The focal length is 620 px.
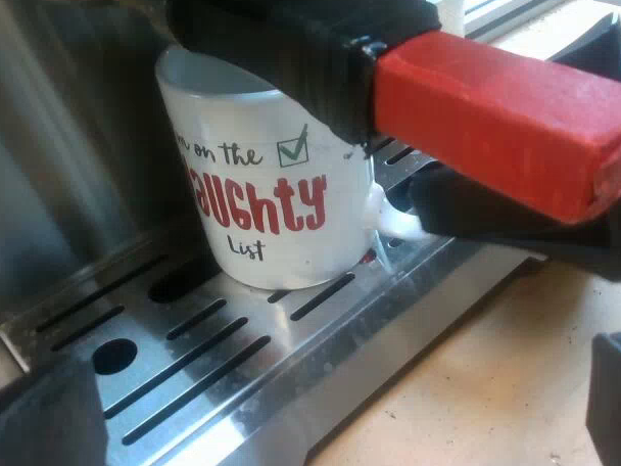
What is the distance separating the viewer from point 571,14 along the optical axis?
0.584 metres

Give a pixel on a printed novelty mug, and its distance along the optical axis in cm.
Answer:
(265, 210), 23.7 cm

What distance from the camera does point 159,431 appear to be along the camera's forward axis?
0.220 meters

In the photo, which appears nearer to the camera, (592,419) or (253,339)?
(592,419)

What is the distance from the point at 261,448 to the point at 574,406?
140 millimetres

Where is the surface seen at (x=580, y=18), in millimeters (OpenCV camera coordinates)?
(249, -197, 574)

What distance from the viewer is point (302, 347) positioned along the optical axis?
0.243 metres

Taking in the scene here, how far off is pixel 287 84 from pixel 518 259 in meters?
0.207

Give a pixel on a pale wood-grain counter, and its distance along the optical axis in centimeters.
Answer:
(479, 393), 27.9 centimeters

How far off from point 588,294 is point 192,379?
20.6 centimetres

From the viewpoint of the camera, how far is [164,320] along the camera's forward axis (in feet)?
0.853

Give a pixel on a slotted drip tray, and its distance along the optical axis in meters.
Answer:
[224,368], 0.238 meters

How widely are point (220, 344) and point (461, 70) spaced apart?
167 millimetres

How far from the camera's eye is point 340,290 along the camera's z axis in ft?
0.866

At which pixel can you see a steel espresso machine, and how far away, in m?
(70, 138), 0.259 m

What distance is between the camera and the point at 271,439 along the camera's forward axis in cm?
22.6

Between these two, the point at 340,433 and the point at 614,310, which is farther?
the point at 614,310

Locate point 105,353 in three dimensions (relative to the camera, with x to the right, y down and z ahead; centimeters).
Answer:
(-8.2, 4.8, 25.1)

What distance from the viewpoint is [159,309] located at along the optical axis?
0.266 m

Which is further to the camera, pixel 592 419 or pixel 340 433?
pixel 340 433

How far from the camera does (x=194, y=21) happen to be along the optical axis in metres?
0.156
